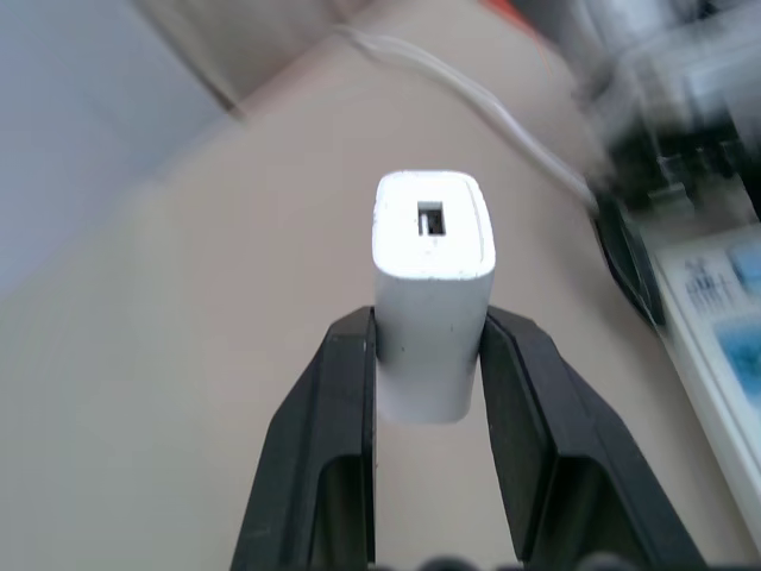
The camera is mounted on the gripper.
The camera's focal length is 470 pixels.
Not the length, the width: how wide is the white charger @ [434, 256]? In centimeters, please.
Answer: 2.1
